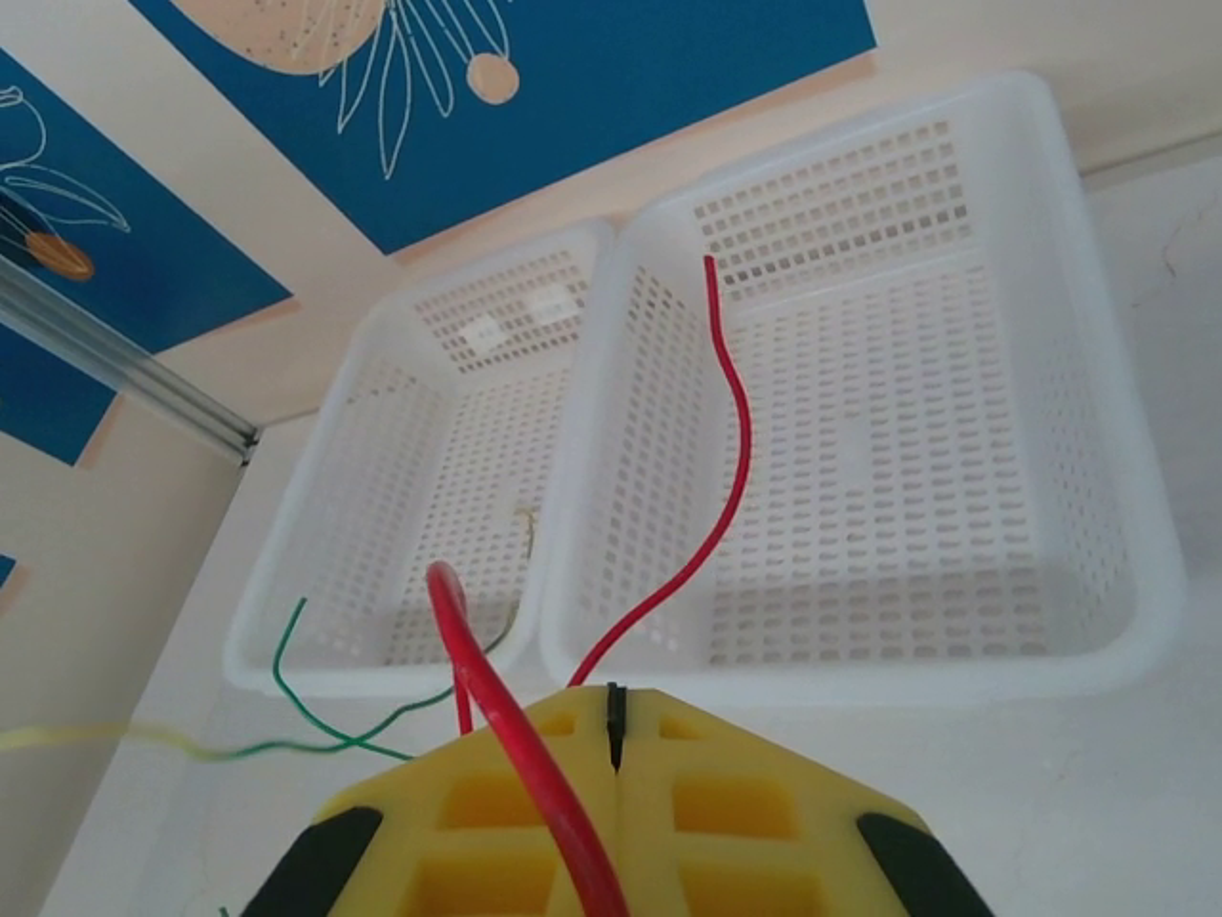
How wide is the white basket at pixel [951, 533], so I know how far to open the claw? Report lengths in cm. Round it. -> 27 cm
